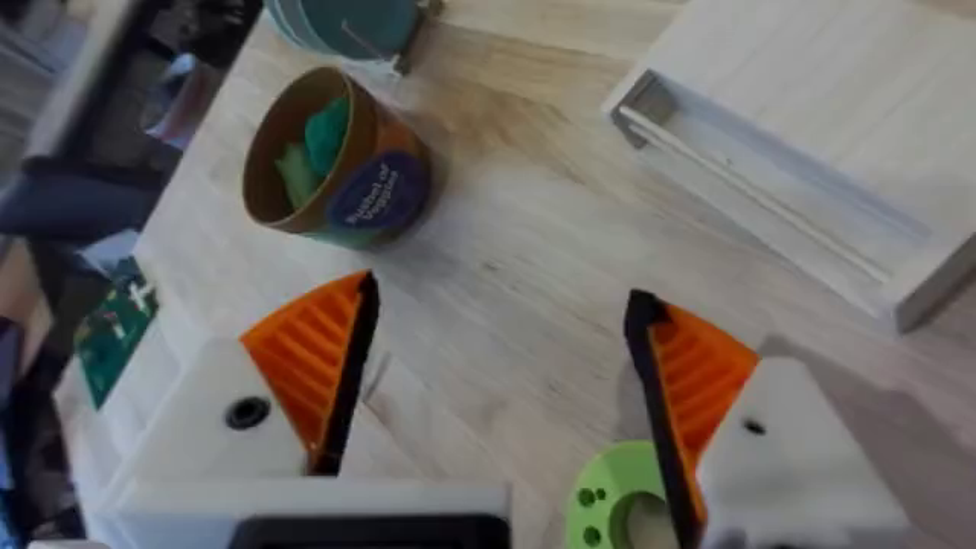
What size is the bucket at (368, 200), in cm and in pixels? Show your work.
Physical span ≈ 15.7 cm
Edge pixels: (264, 121), (407, 228)
Span in the image = √((407 - 264)² + (228 - 121)²) = 179 px
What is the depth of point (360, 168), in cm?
40.9
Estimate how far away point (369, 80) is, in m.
0.587
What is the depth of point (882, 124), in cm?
23.5
